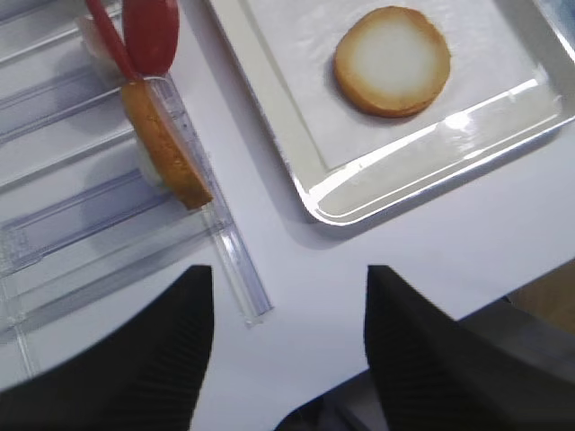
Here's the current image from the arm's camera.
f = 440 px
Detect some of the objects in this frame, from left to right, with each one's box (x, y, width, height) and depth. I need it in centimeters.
round brown pastry: [121, 80, 91, 129]; 26.3 cm
red spatula: [122, 0, 57, 75]; 33.0 cm
metal tray: [208, 0, 367, 226]; 37.9 cm
round brown pastry: [334, 6, 117, 112]; 36.6 cm

